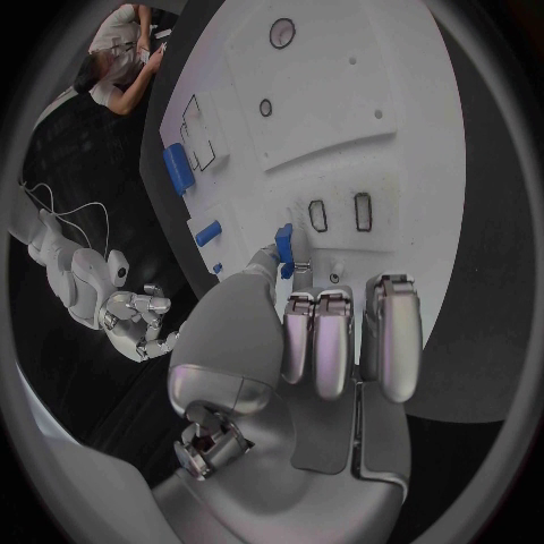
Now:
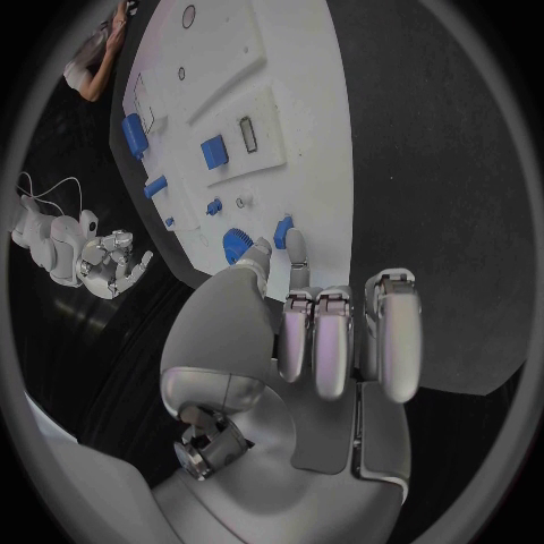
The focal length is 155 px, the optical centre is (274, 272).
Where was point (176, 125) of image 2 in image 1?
[242, 168]
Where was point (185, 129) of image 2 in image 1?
[257, 176]
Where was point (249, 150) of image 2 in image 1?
[360, 228]
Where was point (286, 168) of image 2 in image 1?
[394, 253]
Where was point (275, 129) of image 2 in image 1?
[396, 216]
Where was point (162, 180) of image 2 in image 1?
[216, 227]
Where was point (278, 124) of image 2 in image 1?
[397, 209]
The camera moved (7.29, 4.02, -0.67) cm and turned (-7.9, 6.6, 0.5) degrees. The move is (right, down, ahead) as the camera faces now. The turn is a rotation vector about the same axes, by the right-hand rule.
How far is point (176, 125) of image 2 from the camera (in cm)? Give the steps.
Same point in image 1: (242, 168)
Lens distortion: too large to triangulate
Depth by eye ≈ 13.8 cm
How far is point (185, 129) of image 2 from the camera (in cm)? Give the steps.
Same point in image 1: (257, 176)
Lens distortion: too large to triangulate
Depth by eye ≈ 13.7 cm
